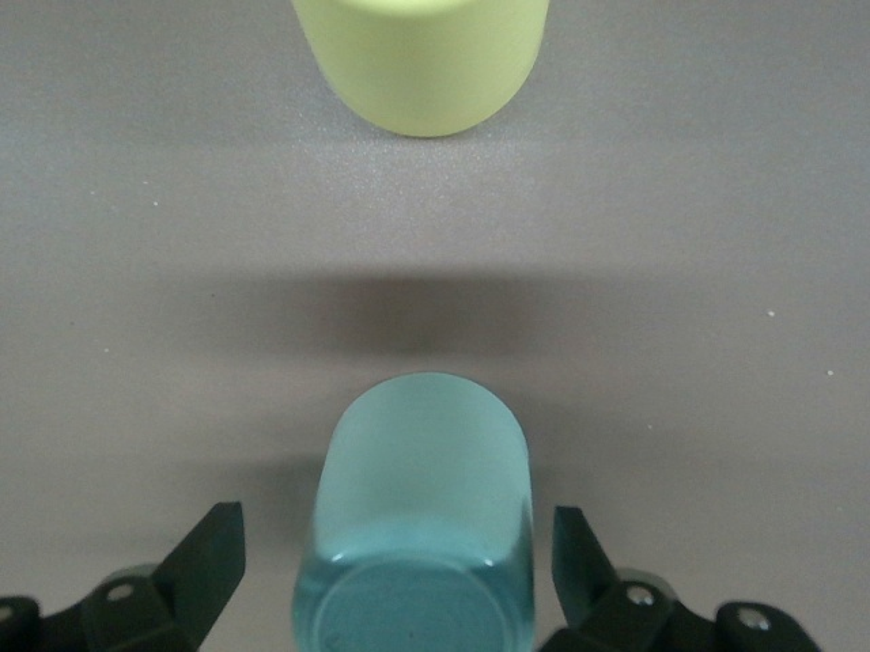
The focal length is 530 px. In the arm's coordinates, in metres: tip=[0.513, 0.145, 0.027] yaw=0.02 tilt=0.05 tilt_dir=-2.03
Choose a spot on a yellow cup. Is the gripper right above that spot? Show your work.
Yellow cup: pixel (422, 67)
Where the gripper would land: (403, 519)
Gap right in the image ≈ 0.008 m
Gap up in the image ≈ 0.125 m
Image right, in the arm's axes = (cos(yaw), sin(yaw)) = (cos(0.02), sin(0.02)) = (1.000, 0.020)
Image up, in the arm's axes = (-sin(yaw), cos(yaw)) = (-0.020, 1.000)
Move = gap right · image right + gap up · image up = 0.008 · (1.000, 0.020) + 0.125 · (-0.020, 1.000) = (0.005, 0.125) m
Target = tip + move = (0.513, 0.145) + (0.005, 0.125) = (0.518, 0.270) m
Length of the move = √(0.005² + 0.125²) = 0.125 m
Lined up (within 0.02 m)? 0.125 ≥ 0.02, so no
